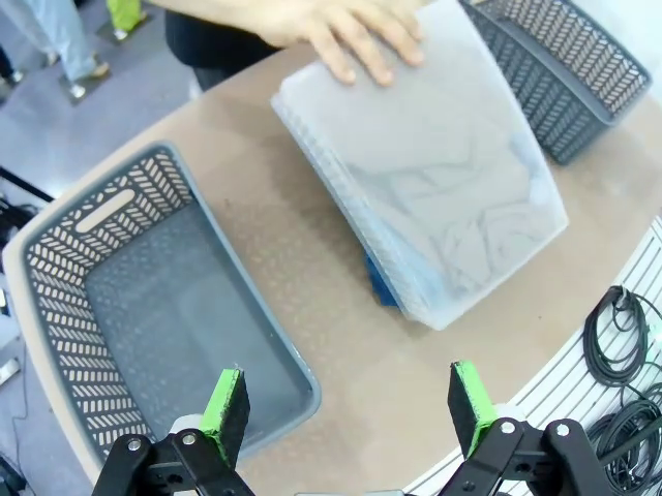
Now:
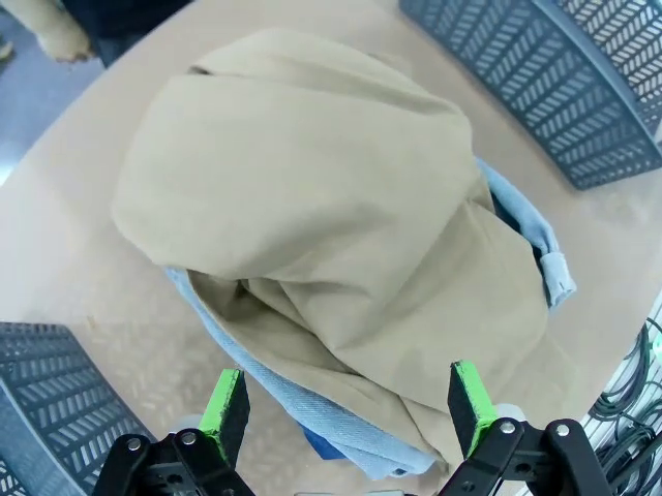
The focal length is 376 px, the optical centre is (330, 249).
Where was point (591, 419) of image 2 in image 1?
[596, 382]
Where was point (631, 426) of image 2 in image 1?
[637, 399]
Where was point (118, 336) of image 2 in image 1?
[246, 212]
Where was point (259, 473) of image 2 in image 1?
[329, 318]
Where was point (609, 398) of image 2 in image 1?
[612, 365]
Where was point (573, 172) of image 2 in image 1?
[554, 150]
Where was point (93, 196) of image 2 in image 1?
[243, 130]
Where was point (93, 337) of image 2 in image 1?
[225, 212]
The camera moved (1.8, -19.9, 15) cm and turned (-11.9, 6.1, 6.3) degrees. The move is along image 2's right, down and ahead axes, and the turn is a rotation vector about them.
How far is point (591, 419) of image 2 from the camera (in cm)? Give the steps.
In image 1: (596, 382)
Lens distortion: too large to triangulate
Depth ≈ 45.0 cm
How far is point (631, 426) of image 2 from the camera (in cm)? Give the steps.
In image 1: (637, 399)
Lens distortion: too large to triangulate
Depth ≈ 44.3 cm
